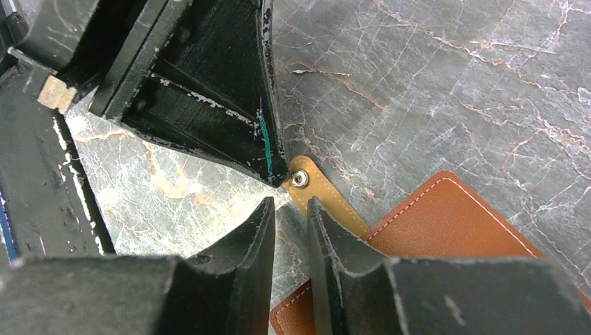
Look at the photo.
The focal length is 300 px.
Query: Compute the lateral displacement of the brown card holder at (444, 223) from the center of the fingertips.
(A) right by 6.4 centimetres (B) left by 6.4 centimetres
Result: (A)
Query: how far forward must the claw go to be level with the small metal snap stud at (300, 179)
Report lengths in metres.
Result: 0.012 metres
